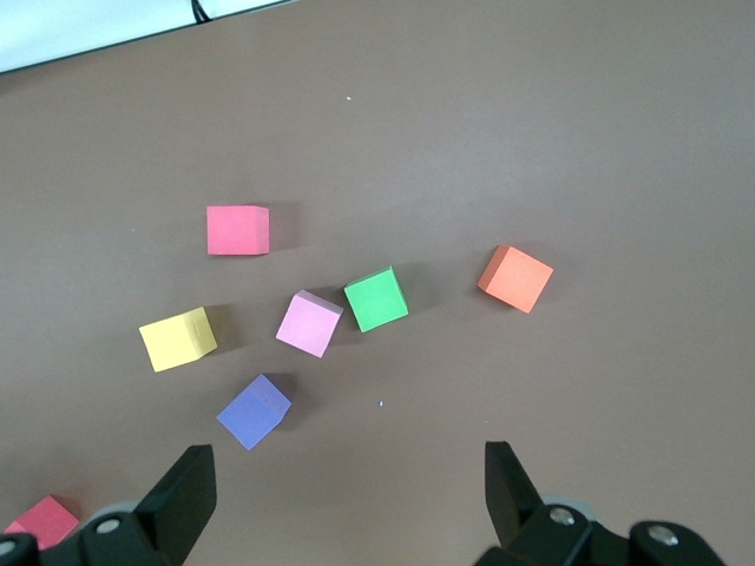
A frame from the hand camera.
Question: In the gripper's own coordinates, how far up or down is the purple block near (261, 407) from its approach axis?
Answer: 14.3 centimeters down

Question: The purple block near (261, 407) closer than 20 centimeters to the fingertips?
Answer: no

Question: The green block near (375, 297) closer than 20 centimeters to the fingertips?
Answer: no

